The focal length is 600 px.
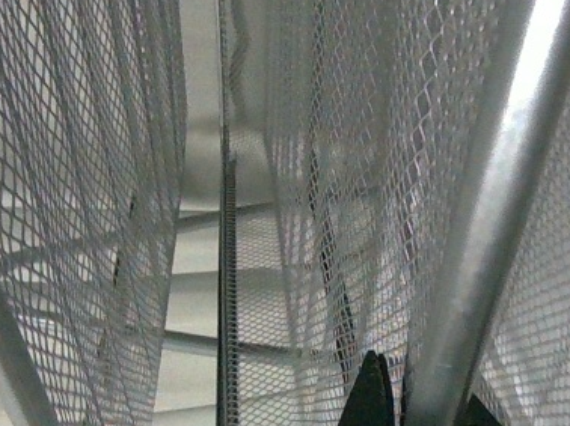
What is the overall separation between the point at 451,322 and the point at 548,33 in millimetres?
35

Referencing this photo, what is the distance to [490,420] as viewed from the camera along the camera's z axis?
0.076 meters

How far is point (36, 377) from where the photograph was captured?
0.342 ft

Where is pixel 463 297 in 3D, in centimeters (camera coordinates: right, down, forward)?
(2.1, 1.0, 7.0)

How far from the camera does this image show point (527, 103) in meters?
0.060

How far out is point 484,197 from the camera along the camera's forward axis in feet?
0.211

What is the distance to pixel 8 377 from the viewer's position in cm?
10.0

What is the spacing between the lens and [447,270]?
72mm

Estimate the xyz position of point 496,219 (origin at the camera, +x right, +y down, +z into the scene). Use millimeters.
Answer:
(23, 1, 65)

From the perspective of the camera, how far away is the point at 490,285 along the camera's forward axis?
0.069 meters

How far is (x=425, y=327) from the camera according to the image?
0.241 ft

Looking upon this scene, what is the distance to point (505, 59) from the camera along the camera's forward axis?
61 mm

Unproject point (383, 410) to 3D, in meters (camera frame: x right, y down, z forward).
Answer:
(0.013, 0.027, 0.079)
